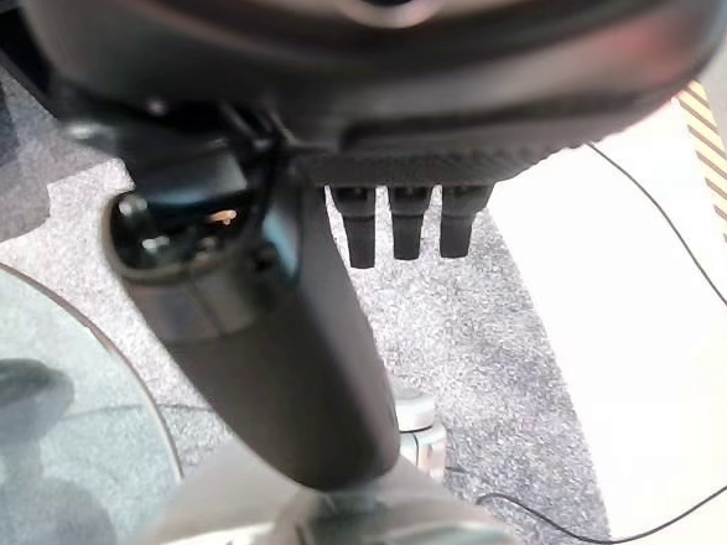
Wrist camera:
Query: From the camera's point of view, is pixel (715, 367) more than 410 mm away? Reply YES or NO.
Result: YES.
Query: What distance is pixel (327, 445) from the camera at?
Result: Around 91 mm.
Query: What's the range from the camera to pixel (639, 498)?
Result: Around 541 mm.
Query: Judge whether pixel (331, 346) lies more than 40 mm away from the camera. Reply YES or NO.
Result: YES.
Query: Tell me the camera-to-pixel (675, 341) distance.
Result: Around 618 mm.
